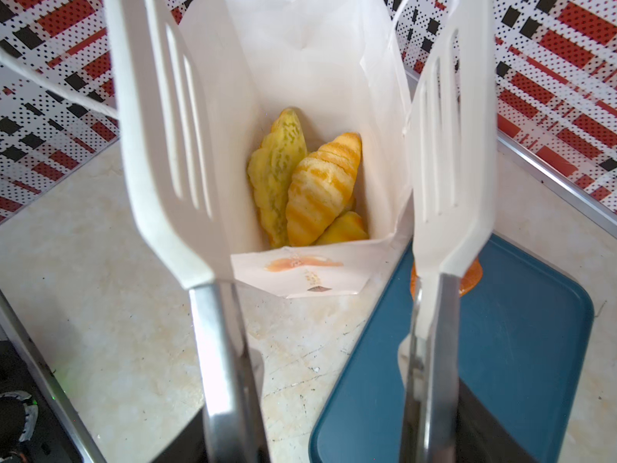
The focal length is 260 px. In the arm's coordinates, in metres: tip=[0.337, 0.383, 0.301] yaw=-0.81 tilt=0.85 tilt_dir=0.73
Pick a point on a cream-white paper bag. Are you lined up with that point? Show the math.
Cream-white paper bag: pixel (310, 55)
Where the gripper would land, going straight down: (327, 346)
Gap right in the picture ≈ -0.020 m
Gap up in the picture ≈ 0.253 m
Picture right, in the arm's axes = (cos(yaw), sin(yaw)) = (cos(-0.81), sin(-0.81)) = (0.689, -0.724)
Picture up, in the arm's axes = (-sin(yaw), cos(yaw)) = (0.724, 0.689)
Move = gap right × picture right + gap up × picture up = -0.020 × (0.689, -0.724) + 0.253 × (0.724, 0.689) = (0.169, 0.189) m
Target = tip + move = (0.337, 0.383) + (0.169, 0.189) = (0.506, 0.572) m
Distance to move = √(0.169² + 0.189²) = 0.254 m
Lined up (within 0.02 m)? 0.254 ≥ 0.02, so no
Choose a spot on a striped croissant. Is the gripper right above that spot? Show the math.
Striped croissant: pixel (325, 174)
Where the gripper would land, going straight down: (327, 346)
Gap right in the picture ≈ -0.003 m
Gap up in the picture ≈ 0.162 m
Picture right, in the arm's axes = (cos(yaw), sin(yaw)) = (cos(-0.81), sin(-0.81)) = (0.689, -0.724)
Picture up, in the arm's axes = (-sin(yaw), cos(yaw)) = (0.724, 0.689)
Move = gap right × picture right + gap up × picture up = -0.003 × (0.689, -0.724) + 0.162 × (0.724, 0.689) = (0.115, 0.114) m
Target = tip + move = (0.337, 0.383) + (0.115, 0.114) = (0.452, 0.497) m
Distance to move = √(0.115² + 0.114²) = 0.162 m
Lined up (within 0.02 m)? 0.162 ≥ 0.02, so no
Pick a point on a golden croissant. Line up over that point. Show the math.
Golden croissant: pixel (282, 150)
Where the gripper would land, going straight down: (327, 346)
Gap right in the picture ≈ -0.051 m
Gap up in the picture ≈ 0.188 m
Picture right, in the arm's axes = (cos(yaw), sin(yaw)) = (cos(-0.81), sin(-0.81)) = (0.689, -0.724)
Picture up, in the arm's axes = (-sin(yaw), cos(yaw)) = (0.724, 0.689)
Move = gap right × picture right + gap up × picture up = -0.051 × (0.689, -0.724) + 0.188 × (0.724, 0.689) = (0.101, 0.166) m
Target = tip + move = (0.337, 0.383) + (0.101, 0.166) = (0.438, 0.549) m
Distance to move = √(0.101² + 0.166²) = 0.194 m
Lined up to begin with (within 0.02 m)? 0.194 ≥ 0.02, so no
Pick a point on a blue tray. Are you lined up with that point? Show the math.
Blue tray: pixel (526, 312)
Where the gripper would land, going straight down: (327, 346)
Gap right in the picture ≈ 0.283 m
Gap up in the picture ≈ 0.038 m
Picture right, in the arm's axes = (cos(yaw), sin(yaw)) = (cos(-0.81), sin(-0.81)) = (0.689, -0.724)
Picture up, in the arm's axes = (-sin(yaw), cos(yaw)) = (0.724, 0.689)
Move = gap right × picture right + gap up × picture up = 0.283 × (0.689, -0.724) + 0.038 × (0.724, 0.689) = (0.222, -0.179) m
Target = tip + move = (0.337, 0.383) + (0.222, -0.179) = (0.559, 0.204) m
Distance to move = √(0.222² + (-0.179)²) = 0.285 m
Lined up (within 0.02 m)? 0.285 ≥ 0.02, so no
